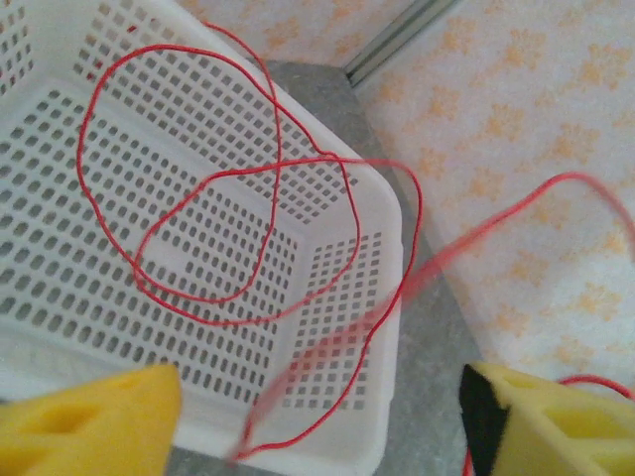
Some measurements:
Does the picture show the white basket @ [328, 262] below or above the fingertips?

above

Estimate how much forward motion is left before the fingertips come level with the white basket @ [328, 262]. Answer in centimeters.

27.5

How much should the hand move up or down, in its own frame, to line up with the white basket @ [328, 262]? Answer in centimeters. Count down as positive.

12.0

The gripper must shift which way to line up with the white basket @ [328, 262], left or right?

right

